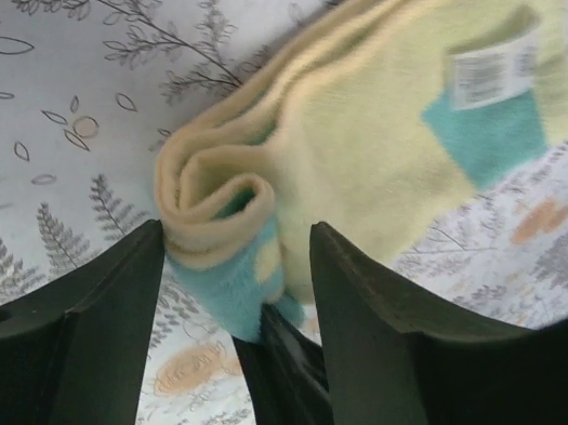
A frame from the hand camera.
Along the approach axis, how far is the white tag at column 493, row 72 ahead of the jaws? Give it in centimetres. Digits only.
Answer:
6.6
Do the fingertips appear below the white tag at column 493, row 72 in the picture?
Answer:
yes
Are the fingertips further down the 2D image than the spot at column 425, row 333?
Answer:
no
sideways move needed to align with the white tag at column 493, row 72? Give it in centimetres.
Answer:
right by 10.1
